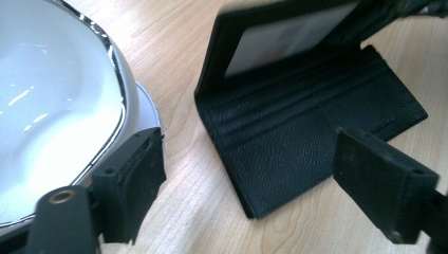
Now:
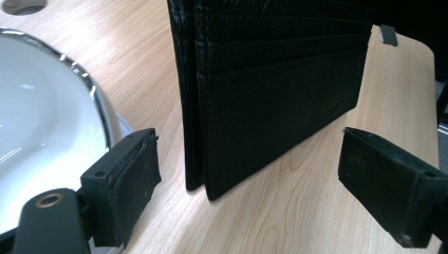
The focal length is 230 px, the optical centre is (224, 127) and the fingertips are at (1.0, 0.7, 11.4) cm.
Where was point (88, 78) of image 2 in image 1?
[107, 39]
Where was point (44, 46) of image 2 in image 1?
[65, 5]
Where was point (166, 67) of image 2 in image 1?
[187, 40]
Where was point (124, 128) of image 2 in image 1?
[143, 97]
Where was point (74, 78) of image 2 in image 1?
[94, 39]
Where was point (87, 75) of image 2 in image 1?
[106, 36]
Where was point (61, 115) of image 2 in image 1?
[85, 81]
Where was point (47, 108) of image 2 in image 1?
[72, 74]
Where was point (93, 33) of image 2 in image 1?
[118, 7]
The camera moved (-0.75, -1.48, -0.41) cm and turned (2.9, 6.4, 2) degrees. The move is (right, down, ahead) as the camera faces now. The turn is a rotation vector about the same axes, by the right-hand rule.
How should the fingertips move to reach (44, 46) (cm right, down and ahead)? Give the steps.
Same point in image 1: (65, 5)
Lens distortion: small
Corrected for the turn = (65, 5) rotated by (-2.9, -6.4, -2) degrees = (24, 16)
Disparity in y = 16 - 46 = -30 px
Pixels from centre = 16 - 127 = -111 px
Depth = (focal length · move down - pixels from centre · move ahead) / disparity = (230 · (-1.48) - (-111) · (-0.41)) / (-30) = (-340.4 - 45.51) / (-30) = -385.91 / (-30) = 12.9 cm
Right of the camera = (x - centre x) · depth / focal length = (44 - 224) · 12.9 / 230 = -10.1 cm
Down from the camera = (y - centre y) · depth / focal length = (46 - 127) · 12.9 / 230 = -4.5 cm
From the fingertips = (right, down, depth) - fingertips = (-10.1, -4.5, 12.9) - (1.0, 0.7, 11.4) = (-11.1, -5.2, 1.5) cm
Would closing now pinch that exact spot? no
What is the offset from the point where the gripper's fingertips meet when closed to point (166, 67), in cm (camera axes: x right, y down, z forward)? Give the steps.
Same point in image 1: (187, 40)
Lens distortion: small
Corrected for the turn = (187, 40) rotated by (-2.9, -6.4, -2) degrees = (158, 53)
Disparity in y = 53 - 67 = -14 px
Pixels from centre = 53 - 127 = -74 px
Depth = (focal length · move down - pixels from centre · move ahead) / disparity = (230 · (-1.48) - (-74) · (-0.41)) / (-14) = (-340.4 - 30.34) / (-14) = -370.74 / (-14) = 26.5 cm
Right of the camera = (x - centre x) · depth / focal length = (166 - 224) · 26.5 / 230 = -6.7 cm
Down from the camera = (y - centre y) · depth / focal length = (67 - 127) · 26.5 / 230 = -6.9 cm
From the fingertips = (right, down, depth) - fingertips = (-6.7, -6.9, 26.5) - (1.0, 0.7, 11.4) = (-7.7, -7.6, 15.1) cm
Would closing now pinch that exact spot? no
